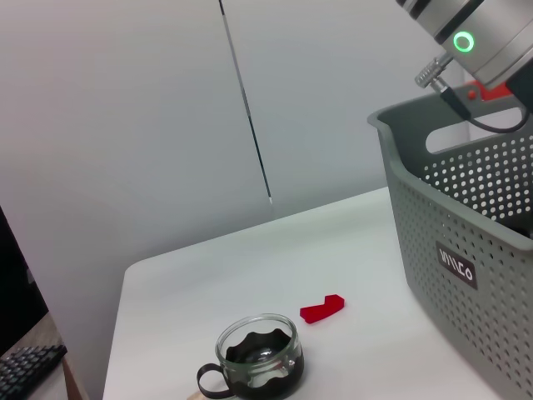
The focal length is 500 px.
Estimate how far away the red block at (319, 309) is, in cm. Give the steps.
Physical size ≈ 5.1 cm
Edges: (302, 318), (343, 298)
Apparent size = √((343 - 302)² + (318 - 298)²) = 46 px
Distance from the camera = focal length × physical size / apparent size = 500 × 5.1 / 46 = 55.4 cm
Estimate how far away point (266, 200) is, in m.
0.847
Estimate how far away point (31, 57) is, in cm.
70.5
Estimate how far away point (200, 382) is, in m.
0.487
